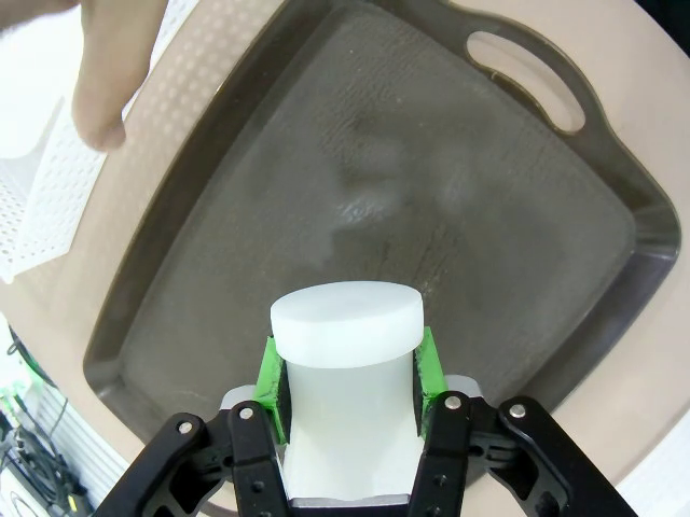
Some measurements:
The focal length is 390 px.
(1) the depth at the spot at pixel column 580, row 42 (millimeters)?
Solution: 197
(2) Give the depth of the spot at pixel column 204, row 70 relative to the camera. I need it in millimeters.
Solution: 247
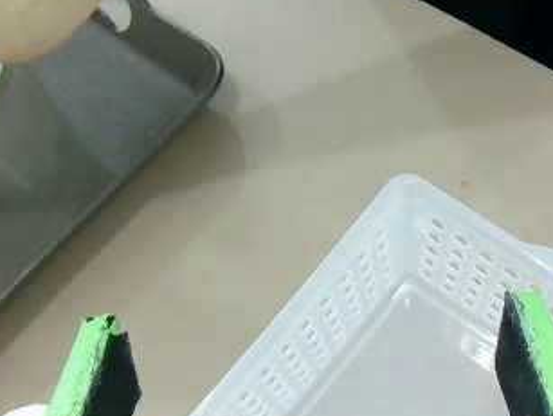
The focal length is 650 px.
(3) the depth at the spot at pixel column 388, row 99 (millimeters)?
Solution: 384
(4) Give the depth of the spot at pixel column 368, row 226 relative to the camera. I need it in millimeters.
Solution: 260
